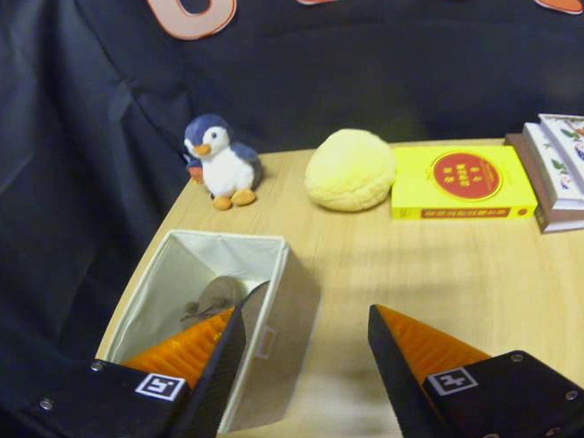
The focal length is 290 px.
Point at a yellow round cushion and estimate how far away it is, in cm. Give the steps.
Pixel: (350, 170)
Opposite edges: (305, 167), (395, 173)
Size in the image = √((395 − 305)² + (173 − 167)²) = 90 px
Physical size ≈ 16.3 cm
Distance from the camera = focal length × physical size ÷ size in the image = 290 × 16.3 ÷ 90 = 52.5 cm
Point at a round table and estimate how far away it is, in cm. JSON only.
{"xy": [507, 281], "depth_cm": 34.7}
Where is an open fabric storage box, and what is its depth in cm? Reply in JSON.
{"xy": [284, 291], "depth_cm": 29.9}
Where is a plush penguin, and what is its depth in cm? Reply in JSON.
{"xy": [221, 163], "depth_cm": 59.5}
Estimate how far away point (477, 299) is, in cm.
34.6
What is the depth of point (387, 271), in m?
0.432
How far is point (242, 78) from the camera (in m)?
0.732
